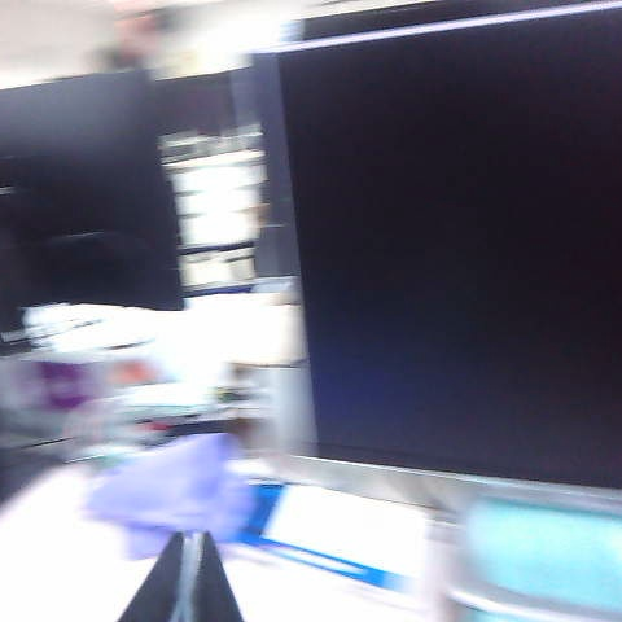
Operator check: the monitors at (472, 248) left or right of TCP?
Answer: Right.
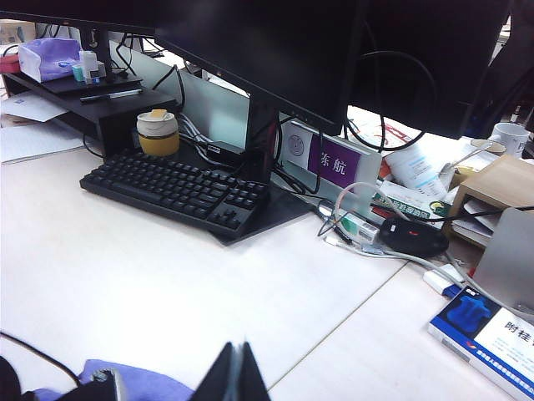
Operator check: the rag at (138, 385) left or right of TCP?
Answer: Left.
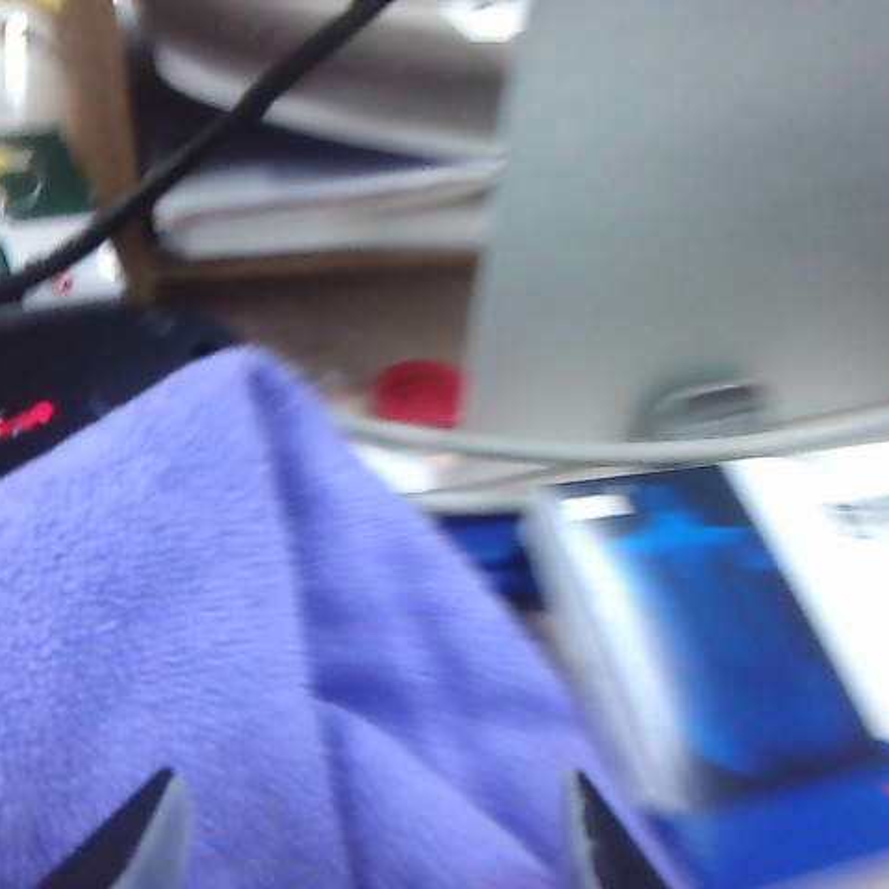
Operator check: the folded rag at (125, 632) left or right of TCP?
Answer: Left.
